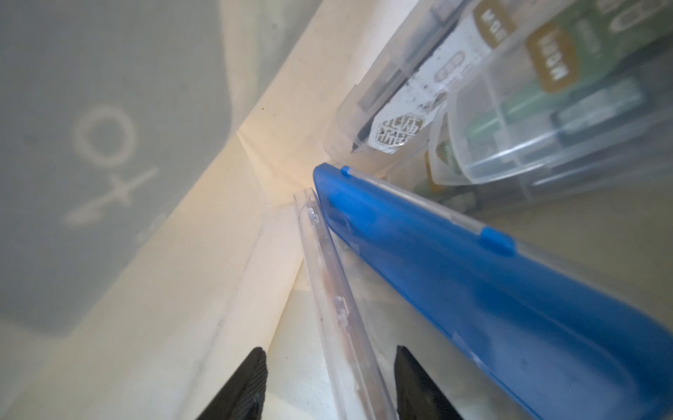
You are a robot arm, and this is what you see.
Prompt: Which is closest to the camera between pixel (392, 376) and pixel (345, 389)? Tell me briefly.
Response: Pixel (345, 389).

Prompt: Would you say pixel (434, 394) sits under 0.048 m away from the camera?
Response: no

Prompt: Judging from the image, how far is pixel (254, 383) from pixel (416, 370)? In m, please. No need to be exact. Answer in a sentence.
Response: That's roughly 0.05 m.

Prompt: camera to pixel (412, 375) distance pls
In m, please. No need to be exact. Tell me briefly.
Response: 0.07 m, roughly.

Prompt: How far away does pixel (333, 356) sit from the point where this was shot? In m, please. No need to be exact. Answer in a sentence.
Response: It's about 0.10 m away.

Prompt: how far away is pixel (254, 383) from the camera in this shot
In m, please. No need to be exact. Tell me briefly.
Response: 0.08 m, roughly.

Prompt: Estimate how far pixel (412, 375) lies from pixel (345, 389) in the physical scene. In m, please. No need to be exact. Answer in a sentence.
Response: It comes to 0.03 m.

